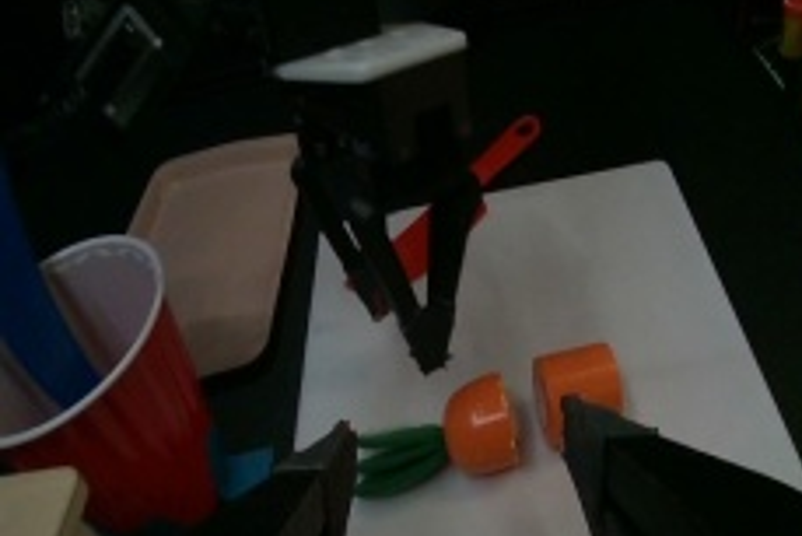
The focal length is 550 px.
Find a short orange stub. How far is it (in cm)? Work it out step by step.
Location: (481, 429)
Edge pixels: (447, 434), (512, 417)
Span in pixels = √((512 - 447)² + (434 - 417)²) = 67 px
Real span ≈ 3.4 cm
Distance = focal length · real span / span in pixels = 550 · 3.4 / 67 = 27.9 cm
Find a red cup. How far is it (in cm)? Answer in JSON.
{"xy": [138, 439], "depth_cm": 24.1}
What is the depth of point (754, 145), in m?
0.418
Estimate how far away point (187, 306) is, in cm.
40.6
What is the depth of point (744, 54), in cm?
48.7
